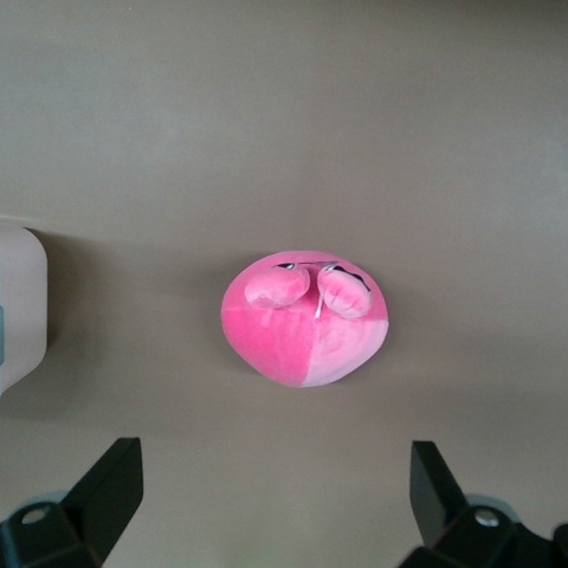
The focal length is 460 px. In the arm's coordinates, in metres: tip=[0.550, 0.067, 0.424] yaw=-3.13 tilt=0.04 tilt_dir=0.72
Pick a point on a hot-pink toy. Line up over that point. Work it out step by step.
Hot-pink toy: at (304, 314)
Spot straight below the gripper: (305, 307)
Gap right in the image ≈ -0.001 m
Gap up in the image ≈ -0.006 m
Image right, in the arm's axes = (cos(yaw), sin(yaw)) = (cos(-3.13), sin(-3.13)) = (-1.000, -0.012)
Image up, in the arm's axes = (-sin(yaw), cos(yaw)) = (0.012, -1.000)
Move = gap right × image right + gap up × image up = -0.001 × (-1.000, -0.012) + (-0.006) × (0.012, -1.000) = (0.001, 0.006) m
Goal = tip + move = (0.550, 0.067) + (0.001, 0.006) = (0.551, 0.073) m
Distance to move = √(0.001² + 0.006²) = 0.006 m
Lined up before moving (within 0.02 m)? 0.006 < 0.02, so yes
